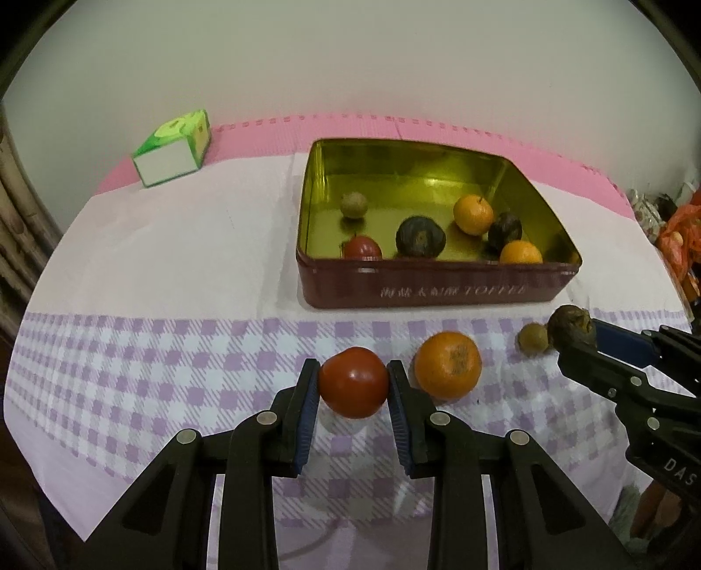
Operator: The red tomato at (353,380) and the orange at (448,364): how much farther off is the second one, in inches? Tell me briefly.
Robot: Looks like 1.5 inches.
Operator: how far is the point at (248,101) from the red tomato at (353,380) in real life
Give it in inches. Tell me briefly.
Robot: It's about 19.8 inches.
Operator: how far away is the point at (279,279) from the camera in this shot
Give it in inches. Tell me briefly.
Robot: About 8.0 inches.
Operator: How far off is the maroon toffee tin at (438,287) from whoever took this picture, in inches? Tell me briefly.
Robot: The camera is 6.9 inches from the maroon toffee tin at (438,287).
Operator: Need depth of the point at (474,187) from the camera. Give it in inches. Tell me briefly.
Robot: About 11.4 inches.
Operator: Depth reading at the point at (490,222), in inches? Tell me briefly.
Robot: Roughly 8.7 inches from the viewpoint.
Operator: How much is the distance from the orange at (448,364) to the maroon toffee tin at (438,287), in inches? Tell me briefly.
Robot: About 2.2 inches apart.
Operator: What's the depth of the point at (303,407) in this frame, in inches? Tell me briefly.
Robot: Looks like 3.4 inches.
